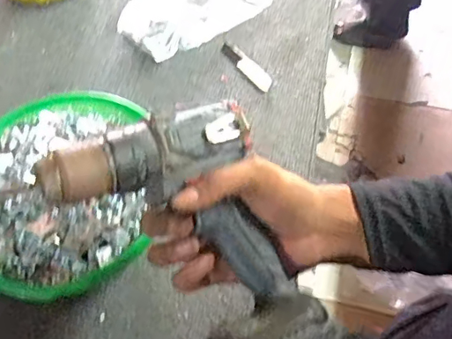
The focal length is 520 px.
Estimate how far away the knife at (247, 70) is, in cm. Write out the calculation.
Edge pixels: (222, 44), (270, 89)
Real size parallel to the image plane ~ 9.1 cm
Size in the image = sqrt((270 - 222)**2 + (89 - 44)**2) = 66 px
Depth = focal length * real size / size in the image = 520 * 9.1 / 66 = 71.7 cm
